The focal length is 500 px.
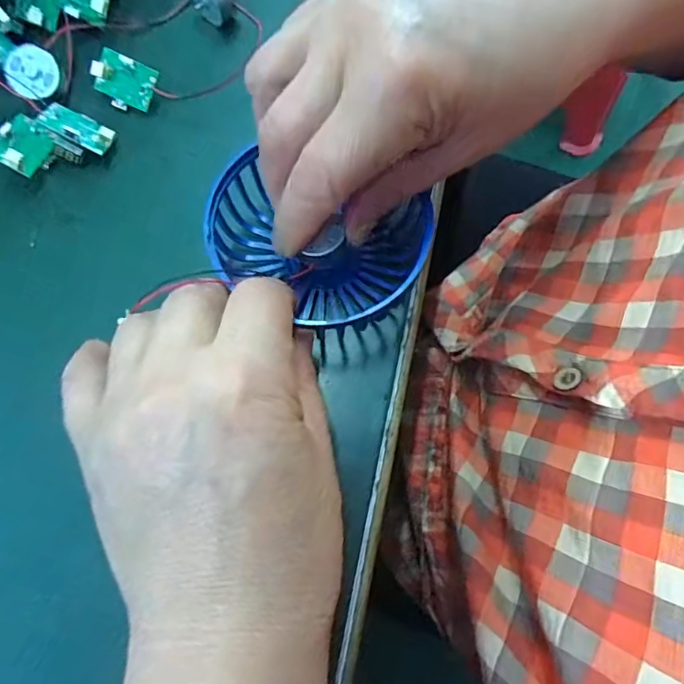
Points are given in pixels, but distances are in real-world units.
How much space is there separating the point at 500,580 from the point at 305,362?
0.448 feet

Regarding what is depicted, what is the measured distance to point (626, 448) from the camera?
0.21m

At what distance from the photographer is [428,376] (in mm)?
356

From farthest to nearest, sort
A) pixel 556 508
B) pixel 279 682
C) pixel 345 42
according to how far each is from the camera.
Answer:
1. pixel 556 508
2. pixel 345 42
3. pixel 279 682

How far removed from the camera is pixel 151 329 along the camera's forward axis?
0.16 m

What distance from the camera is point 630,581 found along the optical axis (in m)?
0.18

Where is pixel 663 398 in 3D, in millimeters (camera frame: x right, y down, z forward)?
(121, 21, 190)

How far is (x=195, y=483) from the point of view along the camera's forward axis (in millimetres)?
133

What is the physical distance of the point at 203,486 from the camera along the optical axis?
0.13m

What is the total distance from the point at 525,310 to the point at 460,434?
0.08m

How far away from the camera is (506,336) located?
27.4cm

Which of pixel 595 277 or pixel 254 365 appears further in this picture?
pixel 595 277

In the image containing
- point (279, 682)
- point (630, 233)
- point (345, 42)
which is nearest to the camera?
point (279, 682)

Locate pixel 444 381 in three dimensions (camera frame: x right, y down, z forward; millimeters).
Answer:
(70, 27, 346)

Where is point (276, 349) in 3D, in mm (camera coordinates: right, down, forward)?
(-19, 2, 149)

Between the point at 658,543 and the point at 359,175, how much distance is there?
0.550 feet

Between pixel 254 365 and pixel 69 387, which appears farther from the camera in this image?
pixel 69 387

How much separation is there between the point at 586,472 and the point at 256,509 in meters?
0.15

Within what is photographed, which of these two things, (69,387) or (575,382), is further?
(575,382)

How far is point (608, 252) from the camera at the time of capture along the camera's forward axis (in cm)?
24.9

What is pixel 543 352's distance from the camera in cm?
25.2

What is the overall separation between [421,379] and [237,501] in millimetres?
242

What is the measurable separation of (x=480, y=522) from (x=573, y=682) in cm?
8.1
